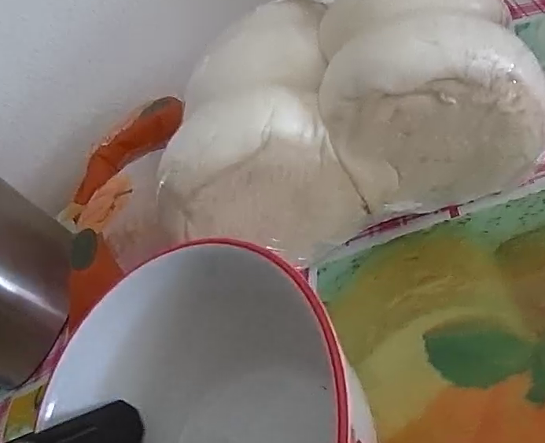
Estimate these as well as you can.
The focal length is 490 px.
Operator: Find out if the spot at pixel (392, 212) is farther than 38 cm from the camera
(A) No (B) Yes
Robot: (A)
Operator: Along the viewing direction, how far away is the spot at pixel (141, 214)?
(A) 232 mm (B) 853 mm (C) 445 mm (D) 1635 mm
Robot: (A)
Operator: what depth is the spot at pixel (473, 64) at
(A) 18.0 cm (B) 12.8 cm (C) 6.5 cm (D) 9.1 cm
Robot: (B)
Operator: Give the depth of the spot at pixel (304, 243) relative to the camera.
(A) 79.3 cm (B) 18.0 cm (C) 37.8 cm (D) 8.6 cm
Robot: (B)
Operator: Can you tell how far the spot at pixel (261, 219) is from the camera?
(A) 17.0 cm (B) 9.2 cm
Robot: (A)
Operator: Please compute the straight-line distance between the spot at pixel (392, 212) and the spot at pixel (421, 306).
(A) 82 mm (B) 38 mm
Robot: (B)
